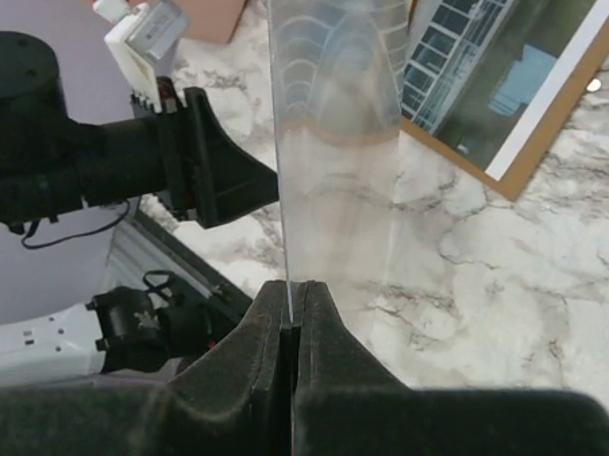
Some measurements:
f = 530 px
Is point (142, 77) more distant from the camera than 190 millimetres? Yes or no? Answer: yes
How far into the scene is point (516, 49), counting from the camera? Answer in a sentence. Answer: Point (516, 49) has a depth from the camera of 401 millimetres.
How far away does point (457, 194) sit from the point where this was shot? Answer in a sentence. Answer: Point (457, 194) sits 436 millimetres from the camera.
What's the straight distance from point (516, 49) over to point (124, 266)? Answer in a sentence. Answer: Point (516, 49) and point (124, 266) are 660 millimetres apart.
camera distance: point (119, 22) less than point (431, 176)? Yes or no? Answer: yes
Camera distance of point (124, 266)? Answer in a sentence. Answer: The scene depth at point (124, 266) is 844 millimetres.
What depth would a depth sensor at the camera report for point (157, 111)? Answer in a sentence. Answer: From where the picture was taken, point (157, 111) is about 362 millimetres away.
